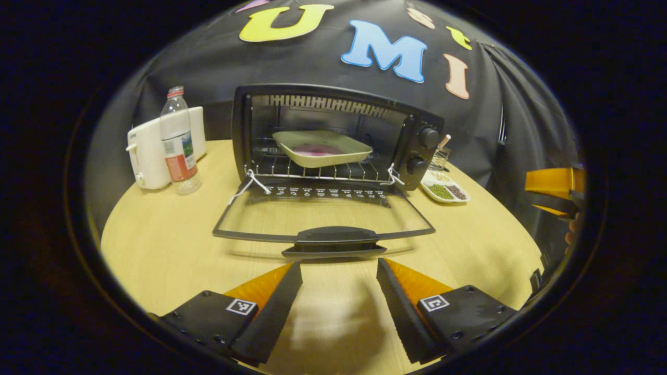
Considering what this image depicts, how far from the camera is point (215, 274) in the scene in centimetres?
14.3

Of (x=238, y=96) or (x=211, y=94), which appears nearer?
(x=238, y=96)

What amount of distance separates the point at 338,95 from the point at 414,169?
0.202 m

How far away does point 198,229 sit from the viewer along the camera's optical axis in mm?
192

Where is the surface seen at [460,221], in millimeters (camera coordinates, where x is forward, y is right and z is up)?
(302, 299, -81)

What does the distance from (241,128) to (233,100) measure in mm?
57

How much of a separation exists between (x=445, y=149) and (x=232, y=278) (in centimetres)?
66.1

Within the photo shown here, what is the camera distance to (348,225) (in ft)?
0.823

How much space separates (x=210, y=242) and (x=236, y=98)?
0.244 m

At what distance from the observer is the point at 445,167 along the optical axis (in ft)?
1.950

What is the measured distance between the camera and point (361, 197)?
30.1 cm

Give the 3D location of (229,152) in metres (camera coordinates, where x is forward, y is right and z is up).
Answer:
(0.428, -0.318, 0.132)

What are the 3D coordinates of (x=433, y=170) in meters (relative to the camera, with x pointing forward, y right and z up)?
(0.483, 0.334, 0.077)

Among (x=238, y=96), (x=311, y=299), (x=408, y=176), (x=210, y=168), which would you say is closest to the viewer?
(x=311, y=299)

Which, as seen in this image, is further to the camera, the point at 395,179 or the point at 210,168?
the point at 210,168

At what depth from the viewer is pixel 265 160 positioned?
0.313 meters

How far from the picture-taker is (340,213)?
0.898 feet

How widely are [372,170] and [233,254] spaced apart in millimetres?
303

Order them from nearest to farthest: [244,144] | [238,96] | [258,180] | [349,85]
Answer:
[238,96] < [244,144] < [258,180] < [349,85]

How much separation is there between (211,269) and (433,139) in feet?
1.365

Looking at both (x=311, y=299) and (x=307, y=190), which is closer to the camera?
(x=311, y=299)

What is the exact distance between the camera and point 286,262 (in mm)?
186

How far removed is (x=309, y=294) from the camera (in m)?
0.153
